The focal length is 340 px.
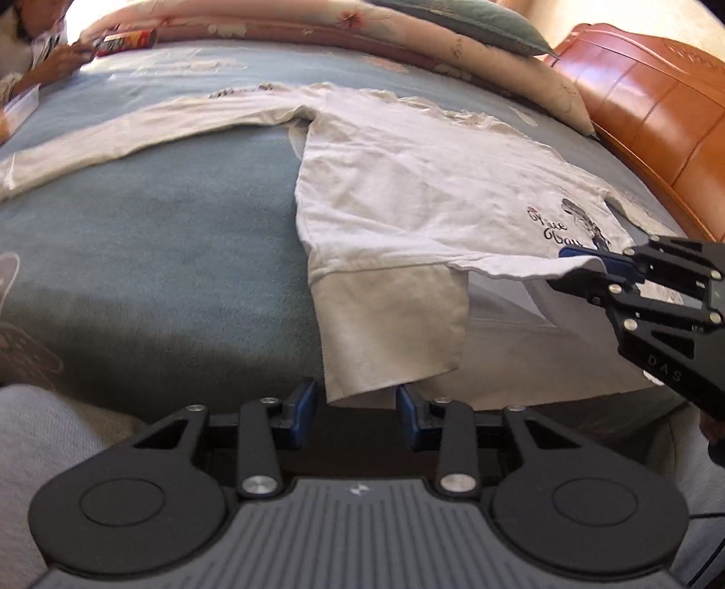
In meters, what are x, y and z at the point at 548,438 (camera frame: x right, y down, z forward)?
(0.052, 0.036, 0.076)

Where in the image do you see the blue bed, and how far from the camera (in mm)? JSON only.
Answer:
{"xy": [158, 253], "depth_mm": 183}

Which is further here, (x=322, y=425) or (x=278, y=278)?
(x=278, y=278)

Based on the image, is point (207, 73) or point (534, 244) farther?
point (207, 73)

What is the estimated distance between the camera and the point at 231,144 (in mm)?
274

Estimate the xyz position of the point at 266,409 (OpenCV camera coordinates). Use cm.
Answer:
(-2.7, 3.0, 9.2)

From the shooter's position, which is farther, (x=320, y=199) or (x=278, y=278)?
(x=320, y=199)

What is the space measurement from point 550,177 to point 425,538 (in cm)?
50.6

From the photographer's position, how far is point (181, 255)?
18.6 centimetres

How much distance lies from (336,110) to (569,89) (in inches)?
43.07

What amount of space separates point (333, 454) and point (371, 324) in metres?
0.070

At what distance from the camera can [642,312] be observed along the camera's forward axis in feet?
0.407

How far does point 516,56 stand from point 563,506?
1.275 m

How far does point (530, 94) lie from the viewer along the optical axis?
2.832 ft

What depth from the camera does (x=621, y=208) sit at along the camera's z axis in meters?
0.425

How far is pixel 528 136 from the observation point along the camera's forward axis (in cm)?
53.1

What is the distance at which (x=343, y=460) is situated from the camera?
0.521 feet

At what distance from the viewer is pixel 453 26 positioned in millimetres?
791
